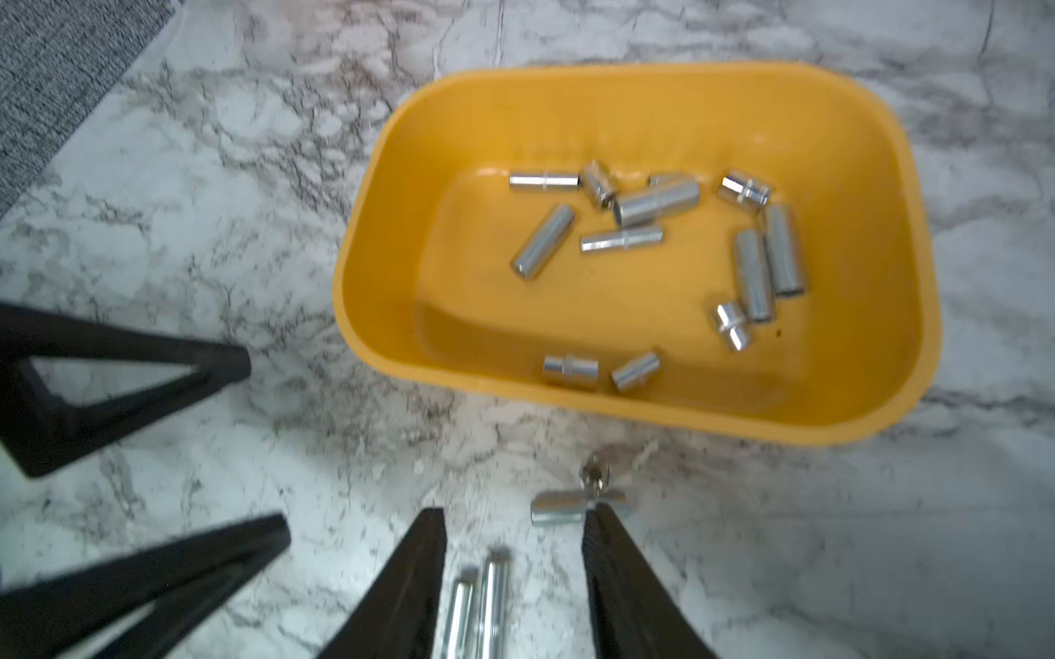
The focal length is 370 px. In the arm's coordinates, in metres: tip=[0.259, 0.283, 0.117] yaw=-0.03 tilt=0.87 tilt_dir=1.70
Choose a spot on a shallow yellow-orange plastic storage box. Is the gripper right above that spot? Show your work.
Shallow yellow-orange plastic storage box: at (441, 319)
Where the gripper would land: (552, 509)
Error right in the picture ≈ -0.068 m
Error up in the picture ≈ 0.102 m
Picture right, in the arm's axes = (cos(yaw), sin(yaw)) = (cos(-0.03), sin(-0.03)) = (1.000, -0.030)
Picture up, in the arm's axes = (-sin(yaw), cos(yaw)) = (0.030, 1.000)
Move = error right × picture right + error up × picture up = -0.068 × (1.000, -0.030) + 0.102 × (0.030, 1.000) = (-0.065, 0.104) m
New position = tip + move = (0.259, 0.283) + (-0.065, 0.104) = (0.194, 0.387) m
Length of the move = √((-0.065)² + 0.104²) = 0.123 m
Lined up (within 0.02 m)? 0.123 ≥ 0.02, so no
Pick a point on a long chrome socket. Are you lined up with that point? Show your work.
Long chrome socket: at (554, 227)
Where the gripper would land: (552, 509)
Error right in the picture ≈ 0.008 m
Error up in the picture ≈ 0.148 m
Picture right, in the arm's axes = (cos(yaw), sin(yaw)) = (cos(-0.03), sin(-0.03)) = (1.000, -0.030)
Picture up, in the arm's axes = (-sin(yaw), cos(yaw)) = (0.030, 1.000)
Move = error right × picture right + error up × picture up = 0.008 × (1.000, -0.030) + 0.148 × (0.030, 1.000) = (0.012, 0.148) m
New position = tip + move = (0.259, 0.283) + (0.012, 0.148) = (0.271, 0.431) m
Length of the move = √(0.012² + 0.148²) = 0.148 m
Lined up (within 0.02 m)? 0.148 ≥ 0.02, so no
